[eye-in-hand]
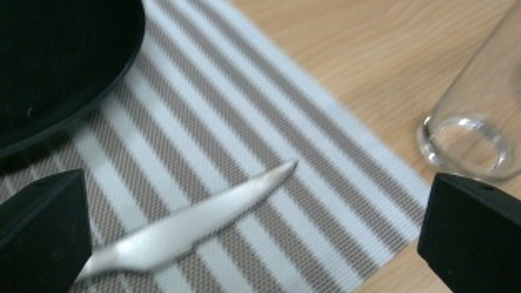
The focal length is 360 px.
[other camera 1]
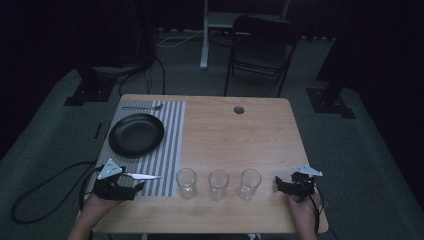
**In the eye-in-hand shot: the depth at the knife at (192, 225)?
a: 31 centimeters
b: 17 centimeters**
b

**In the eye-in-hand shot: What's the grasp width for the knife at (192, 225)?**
2 centimeters

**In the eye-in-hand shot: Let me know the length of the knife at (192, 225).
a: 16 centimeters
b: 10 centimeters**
b

